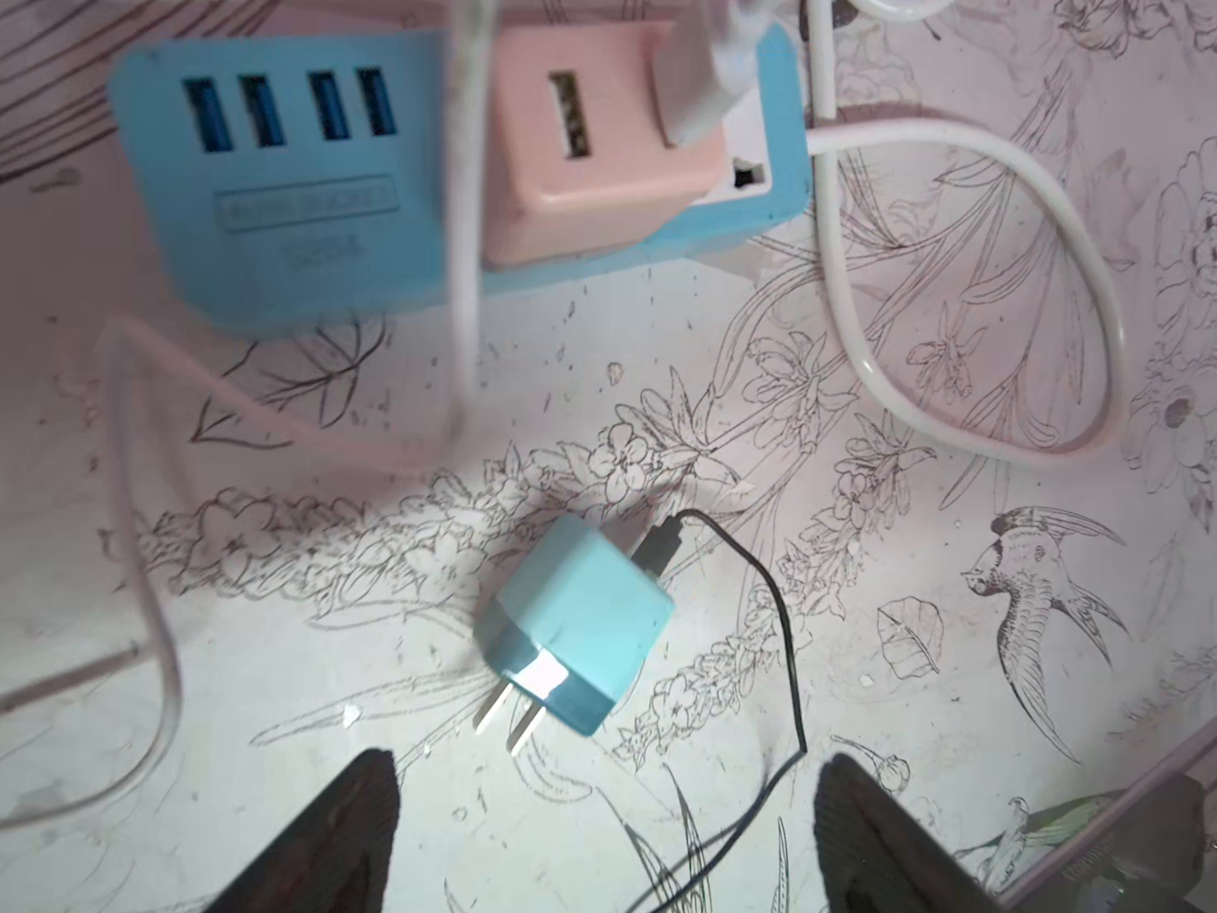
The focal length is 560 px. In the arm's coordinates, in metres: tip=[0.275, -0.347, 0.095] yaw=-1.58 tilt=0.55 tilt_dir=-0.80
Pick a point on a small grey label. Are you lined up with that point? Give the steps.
Small grey label: at (351, 197)
Spot straight below the gripper: (525, 656)
Error right in the image ≈ -0.037 m
Error up in the image ≈ 0.101 m
Image right, in the arm's axes = (cos(yaw), sin(yaw)) = (cos(-1.58), sin(-1.58)) = (-0.009, -1.000)
Image up, in the arm's axes = (-sin(yaw), cos(yaw)) = (1.000, -0.009)
Move = error right · image right + error up · image up = -0.037 · (-0.009, -1.000) + 0.101 · (1.000, -0.009) = (0.101, 0.036) m
Target = tip + move = (0.275, -0.347) + (0.101, 0.036) = (0.376, -0.311) m
Distance to move = √(0.101² + 0.036²) = 0.107 m
Lined up (within 0.02 m)? 0.107 ≥ 0.02, so no
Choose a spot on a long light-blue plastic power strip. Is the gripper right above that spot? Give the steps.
Long light-blue plastic power strip: at (280, 135)
Spot straight below the gripper: (525, 656)
Error right in the image ≈ -0.049 m
Error up in the image ≈ 0.111 m
Image right, in the arm's axes = (cos(yaw), sin(yaw)) = (cos(-1.58), sin(-1.58)) = (-0.009, -1.000)
Image up, in the arm's axes = (-sin(yaw), cos(yaw)) = (1.000, -0.009)
Move = error right · image right + error up · image up = -0.049 · (-0.009, -1.000) + 0.111 · (1.000, -0.009) = (0.111, 0.048) m
Target = tip + move = (0.275, -0.347) + (0.111, 0.048) = (0.386, -0.299) m
Distance to move = √(0.111² + 0.048²) = 0.121 m
Lined up (within 0.02 m)? 0.121 ≥ 0.02, so no
